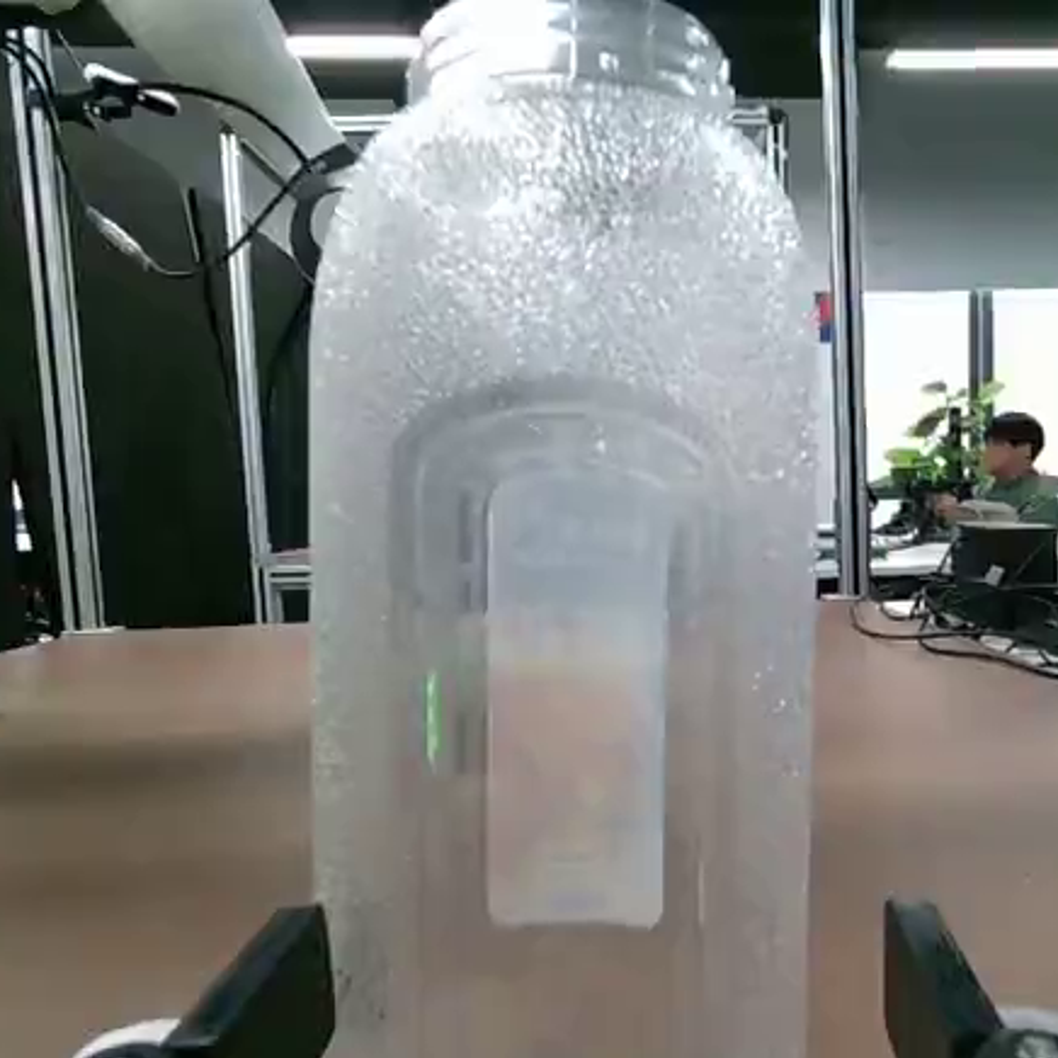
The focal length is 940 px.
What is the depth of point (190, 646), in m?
1.213
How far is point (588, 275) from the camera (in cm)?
13.7
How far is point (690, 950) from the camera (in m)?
0.149
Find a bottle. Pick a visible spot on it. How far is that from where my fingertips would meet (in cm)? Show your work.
Where the fingertips would meet: at (616, 916), depth ≈ 15.6 cm
Bottle: at (564, 345), depth ≈ 13.7 cm
Ahead = object depth − fingertip depth = 13.7 − 15.6 = -1.9 cm
Right of the fingertips ≈ -0.7 cm
Down from the fingertips ≈ -9.0 cm
Straight-line distance = √(ahead² + right² + down²) = √((-1.9)² + (-0.7)² + (-9.0)²) = 9.2 cm
